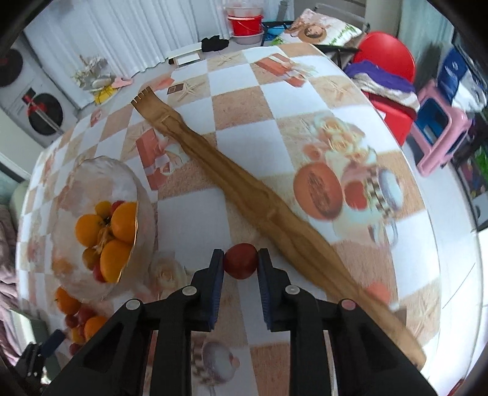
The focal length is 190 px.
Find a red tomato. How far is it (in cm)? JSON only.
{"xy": [241, 260], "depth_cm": 11.2}
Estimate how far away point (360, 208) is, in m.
0.131
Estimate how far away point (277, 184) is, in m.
0.151
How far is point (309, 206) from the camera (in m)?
0.141
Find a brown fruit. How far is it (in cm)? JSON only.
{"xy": [90, 257], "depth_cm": 13.1}
